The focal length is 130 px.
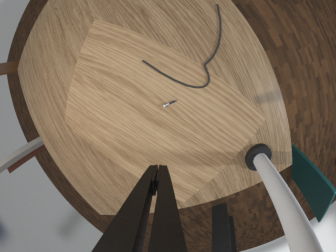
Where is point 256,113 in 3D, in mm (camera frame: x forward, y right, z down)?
(302, 237, -32)

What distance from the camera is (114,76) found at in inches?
13.60

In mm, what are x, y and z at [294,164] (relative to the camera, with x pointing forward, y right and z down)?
(1038, 1533, 475)

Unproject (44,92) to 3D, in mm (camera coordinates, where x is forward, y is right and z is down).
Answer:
(435, -608, -167)

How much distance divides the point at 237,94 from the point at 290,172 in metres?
1.809

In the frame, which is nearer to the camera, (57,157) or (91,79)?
(91,79)

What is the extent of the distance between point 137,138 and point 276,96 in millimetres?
431

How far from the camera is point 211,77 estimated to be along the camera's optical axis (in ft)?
0.976

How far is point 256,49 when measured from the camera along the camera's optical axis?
245mm

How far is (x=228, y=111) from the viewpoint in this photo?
1.041 ft

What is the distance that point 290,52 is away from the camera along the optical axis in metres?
0.739

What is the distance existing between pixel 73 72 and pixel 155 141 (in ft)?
1.278

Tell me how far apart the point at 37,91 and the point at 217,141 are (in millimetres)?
867

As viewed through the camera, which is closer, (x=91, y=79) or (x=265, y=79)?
(x=265, y=79)

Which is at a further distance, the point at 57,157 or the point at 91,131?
the point at 57,157

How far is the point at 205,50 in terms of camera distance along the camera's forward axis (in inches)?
10.92

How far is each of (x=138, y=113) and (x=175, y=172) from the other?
21.9cm

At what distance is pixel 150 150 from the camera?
0.406 meters

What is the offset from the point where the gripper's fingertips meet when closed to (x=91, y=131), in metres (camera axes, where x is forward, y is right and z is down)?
(0.340, -0.279, -0.012)

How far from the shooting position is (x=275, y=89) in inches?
10.46

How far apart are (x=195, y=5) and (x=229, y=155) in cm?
42.9

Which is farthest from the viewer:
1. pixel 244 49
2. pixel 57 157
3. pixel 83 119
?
pixel 57 157

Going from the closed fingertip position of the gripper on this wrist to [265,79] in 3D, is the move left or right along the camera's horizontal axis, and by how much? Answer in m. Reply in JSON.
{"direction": "right", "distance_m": 0.260}

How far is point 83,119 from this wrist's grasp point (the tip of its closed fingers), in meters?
0.453

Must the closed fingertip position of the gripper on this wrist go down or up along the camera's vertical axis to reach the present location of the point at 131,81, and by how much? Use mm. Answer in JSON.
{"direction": "up", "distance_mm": 156}

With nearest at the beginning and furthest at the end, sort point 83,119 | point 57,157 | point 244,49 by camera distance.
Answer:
point 244,49
point 83,119
point 57,157

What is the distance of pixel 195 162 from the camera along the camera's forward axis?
1.273 ft
